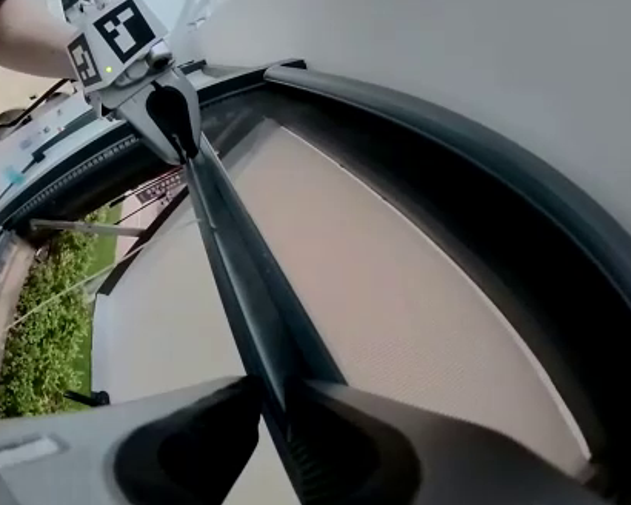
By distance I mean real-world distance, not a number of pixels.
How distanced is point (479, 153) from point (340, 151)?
0.23 metres

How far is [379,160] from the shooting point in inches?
12.11

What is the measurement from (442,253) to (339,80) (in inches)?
11.43

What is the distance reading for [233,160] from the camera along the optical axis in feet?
1.75

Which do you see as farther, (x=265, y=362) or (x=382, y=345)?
(x=382, y=345)

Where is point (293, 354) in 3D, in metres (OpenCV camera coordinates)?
(-0.011, 0.057, 0.122)

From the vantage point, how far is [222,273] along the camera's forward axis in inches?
5.70

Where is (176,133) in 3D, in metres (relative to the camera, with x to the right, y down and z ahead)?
(-0.176, -0.160, 0.251)

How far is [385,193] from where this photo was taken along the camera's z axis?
333 millimetres

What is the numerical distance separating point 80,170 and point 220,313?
0.48 metres

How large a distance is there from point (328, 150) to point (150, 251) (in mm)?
542

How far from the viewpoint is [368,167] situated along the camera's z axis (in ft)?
1.10

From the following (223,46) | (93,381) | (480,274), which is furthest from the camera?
(223,46)

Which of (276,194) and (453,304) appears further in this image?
(276,194)

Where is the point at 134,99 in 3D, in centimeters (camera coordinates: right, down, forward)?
(-18.7, -17.0, 17.8)

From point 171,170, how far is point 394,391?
2.159 feet

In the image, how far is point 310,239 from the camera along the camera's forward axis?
1.187ft

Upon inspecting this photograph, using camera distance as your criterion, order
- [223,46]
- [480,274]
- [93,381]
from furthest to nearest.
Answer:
1. [223,46]
2. [93,381]
3. [480,274]

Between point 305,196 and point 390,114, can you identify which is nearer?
point 390,114

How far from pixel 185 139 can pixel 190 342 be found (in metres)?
0.34

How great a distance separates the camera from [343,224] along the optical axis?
352 mm

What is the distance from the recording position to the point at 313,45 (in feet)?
1.51

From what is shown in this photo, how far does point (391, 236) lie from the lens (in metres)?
0.32
